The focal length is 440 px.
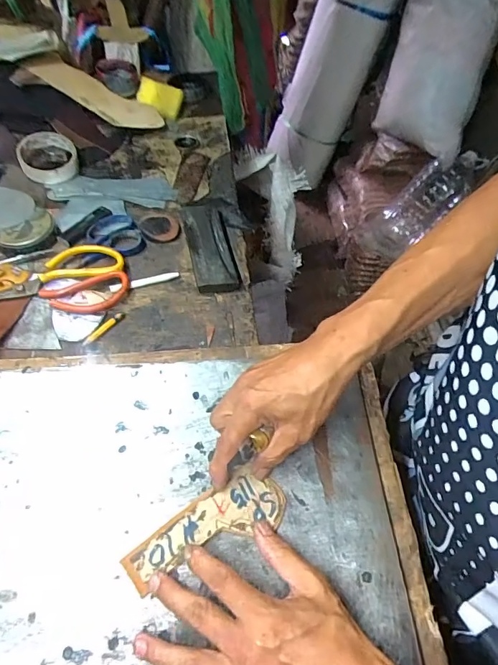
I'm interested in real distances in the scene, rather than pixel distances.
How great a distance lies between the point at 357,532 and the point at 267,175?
836mm

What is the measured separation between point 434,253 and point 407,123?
1551 millimetres

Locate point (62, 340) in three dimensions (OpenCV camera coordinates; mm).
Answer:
(-209, 9, 492)

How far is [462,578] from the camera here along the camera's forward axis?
1.041ft

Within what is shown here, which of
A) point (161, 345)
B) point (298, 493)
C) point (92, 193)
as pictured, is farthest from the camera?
point (92, 193)

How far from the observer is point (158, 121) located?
0.78m

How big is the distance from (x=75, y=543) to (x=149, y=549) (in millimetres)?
61

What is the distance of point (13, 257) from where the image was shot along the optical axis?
21.64 inches

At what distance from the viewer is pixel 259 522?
363 millimetres

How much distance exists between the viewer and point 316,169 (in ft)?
6.71

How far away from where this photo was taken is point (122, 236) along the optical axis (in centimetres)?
58.7

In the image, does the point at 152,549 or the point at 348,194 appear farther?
the point at 348,194

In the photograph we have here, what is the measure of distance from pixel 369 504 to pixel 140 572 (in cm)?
19.5

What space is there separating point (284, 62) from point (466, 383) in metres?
2.49

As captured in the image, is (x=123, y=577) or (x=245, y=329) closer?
(x=123, y=577)

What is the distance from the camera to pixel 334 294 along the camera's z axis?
1.73 m

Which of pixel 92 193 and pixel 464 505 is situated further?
pixel 92 193

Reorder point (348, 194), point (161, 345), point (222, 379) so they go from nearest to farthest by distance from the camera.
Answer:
point (222, 379) < point (161, 345) < point (348, 194)

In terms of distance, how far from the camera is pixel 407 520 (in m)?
0.38

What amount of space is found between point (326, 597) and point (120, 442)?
21.4cm

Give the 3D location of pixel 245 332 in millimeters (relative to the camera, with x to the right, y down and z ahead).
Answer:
(-5, 0, 517)

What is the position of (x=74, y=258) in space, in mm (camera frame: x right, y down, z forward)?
(-220, -93, 556)

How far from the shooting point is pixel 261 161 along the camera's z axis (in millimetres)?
948
